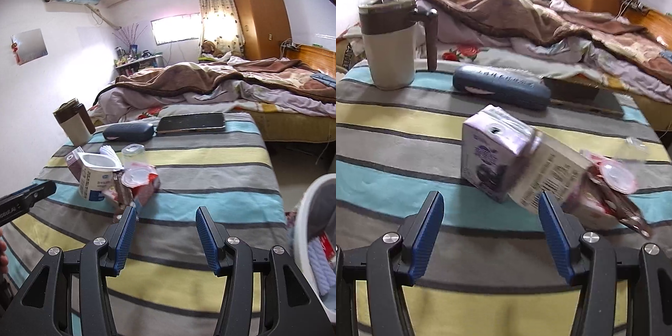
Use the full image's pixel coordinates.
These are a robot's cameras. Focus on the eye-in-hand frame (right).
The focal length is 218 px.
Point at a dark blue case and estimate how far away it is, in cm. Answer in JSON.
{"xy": [500, 87], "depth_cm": 30.2}
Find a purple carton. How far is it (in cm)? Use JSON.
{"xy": [486, 155], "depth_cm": 16.8}
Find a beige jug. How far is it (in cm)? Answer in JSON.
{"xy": [391, 47], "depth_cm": 25.3}
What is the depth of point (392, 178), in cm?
19.4
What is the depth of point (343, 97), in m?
0.27
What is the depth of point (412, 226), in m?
0.08
